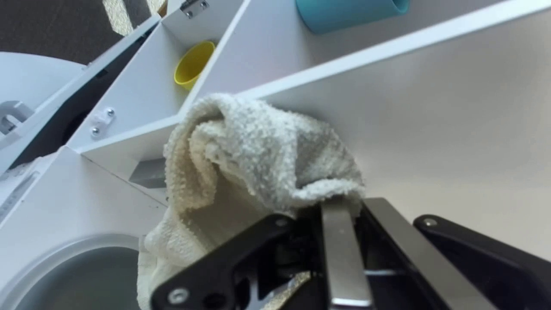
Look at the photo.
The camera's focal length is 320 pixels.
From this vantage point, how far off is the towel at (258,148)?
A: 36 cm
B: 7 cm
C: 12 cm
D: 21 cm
C: 12 cm
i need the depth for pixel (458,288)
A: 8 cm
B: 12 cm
A: 8 cm
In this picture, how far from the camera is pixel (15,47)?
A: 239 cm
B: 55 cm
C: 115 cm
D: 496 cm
C: 115 cm
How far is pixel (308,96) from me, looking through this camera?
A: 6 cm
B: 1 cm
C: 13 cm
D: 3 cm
C: 13 cm
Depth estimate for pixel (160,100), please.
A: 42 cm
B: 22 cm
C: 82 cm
A: 42 cm
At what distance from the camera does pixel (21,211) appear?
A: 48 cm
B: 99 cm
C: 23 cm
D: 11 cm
C: 23 cm
